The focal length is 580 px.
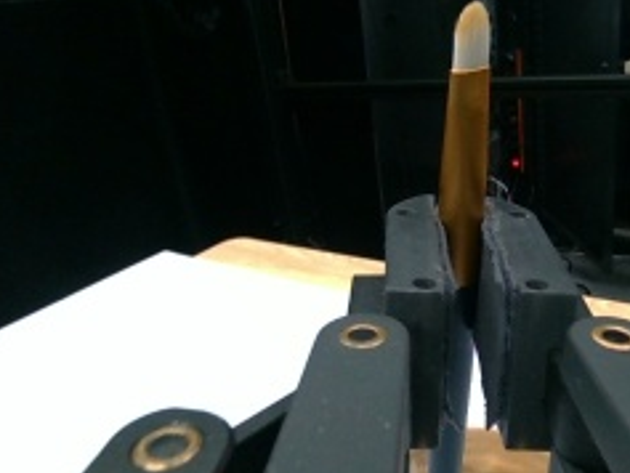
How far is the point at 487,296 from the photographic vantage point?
89 mm

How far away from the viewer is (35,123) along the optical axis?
123.1cm

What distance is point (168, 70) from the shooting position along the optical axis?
1.451 metres

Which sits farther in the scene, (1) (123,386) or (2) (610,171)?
(2) (610,171)

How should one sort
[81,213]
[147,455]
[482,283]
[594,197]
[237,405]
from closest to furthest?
1. [147,455]
2. [482,283]
3. [237,405]
4. [81,213]
5. [594,197]

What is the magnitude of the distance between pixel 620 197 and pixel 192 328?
1643mm

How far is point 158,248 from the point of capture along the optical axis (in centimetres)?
150.1

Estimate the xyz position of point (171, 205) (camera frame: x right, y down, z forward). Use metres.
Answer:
(-0.350, -0.077, 1.516)

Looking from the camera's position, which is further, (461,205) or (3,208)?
(3,208)

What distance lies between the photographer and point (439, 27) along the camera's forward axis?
152.6 cm

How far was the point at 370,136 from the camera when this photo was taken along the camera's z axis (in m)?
1.460

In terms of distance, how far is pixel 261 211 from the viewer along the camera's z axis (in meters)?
1.724

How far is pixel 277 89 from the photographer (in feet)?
4.993

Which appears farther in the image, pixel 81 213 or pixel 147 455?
pixel 81 213

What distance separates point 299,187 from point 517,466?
56.33 inches

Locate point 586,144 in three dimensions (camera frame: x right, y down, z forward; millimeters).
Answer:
(805, -273, 1612)

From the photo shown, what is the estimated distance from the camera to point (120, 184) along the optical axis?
1.396 m

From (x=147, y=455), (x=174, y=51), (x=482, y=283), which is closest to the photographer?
(x=147, y=455)

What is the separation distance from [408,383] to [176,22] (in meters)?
1.492

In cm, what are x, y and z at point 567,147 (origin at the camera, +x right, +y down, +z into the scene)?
(78.8, -27.9, 170.5)

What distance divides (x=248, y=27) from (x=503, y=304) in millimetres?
1498

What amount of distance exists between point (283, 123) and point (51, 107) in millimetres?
537

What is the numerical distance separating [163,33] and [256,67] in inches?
8.93
